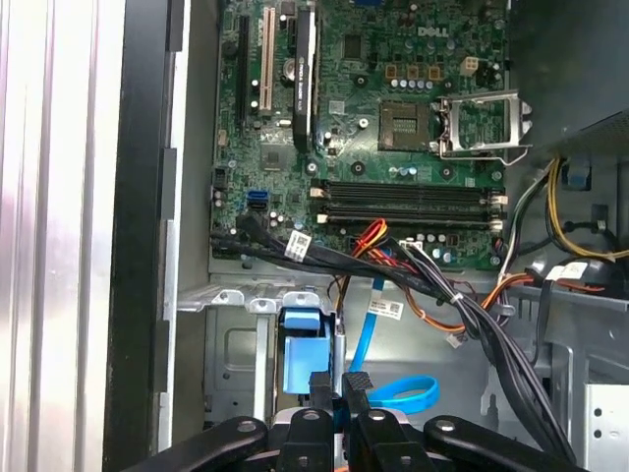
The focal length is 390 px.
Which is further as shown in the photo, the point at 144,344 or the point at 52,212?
the point at 52,212

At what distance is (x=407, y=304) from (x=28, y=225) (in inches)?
13.31

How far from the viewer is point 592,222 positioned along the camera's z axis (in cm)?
33.7

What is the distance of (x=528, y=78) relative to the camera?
310mm

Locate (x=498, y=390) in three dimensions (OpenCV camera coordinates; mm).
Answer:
(136, 109, 281)

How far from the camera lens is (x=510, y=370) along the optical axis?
0.749 feet

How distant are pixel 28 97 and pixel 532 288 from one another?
442 mm

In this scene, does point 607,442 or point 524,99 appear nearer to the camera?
point 607,442

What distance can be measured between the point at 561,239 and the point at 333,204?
0.590 feet

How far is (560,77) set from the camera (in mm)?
272

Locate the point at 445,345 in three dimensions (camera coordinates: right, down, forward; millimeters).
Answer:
(117, 92, 341)

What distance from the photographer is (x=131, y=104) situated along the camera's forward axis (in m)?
0.167

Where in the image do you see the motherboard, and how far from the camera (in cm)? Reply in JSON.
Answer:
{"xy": [393, 118], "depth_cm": 32.8}

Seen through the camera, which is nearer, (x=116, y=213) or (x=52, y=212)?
(x=116, y=213)

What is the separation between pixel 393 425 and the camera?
111mm

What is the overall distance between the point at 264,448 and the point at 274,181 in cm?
24.5

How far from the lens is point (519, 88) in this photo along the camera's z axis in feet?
1.053

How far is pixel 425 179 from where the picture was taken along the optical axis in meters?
0.328
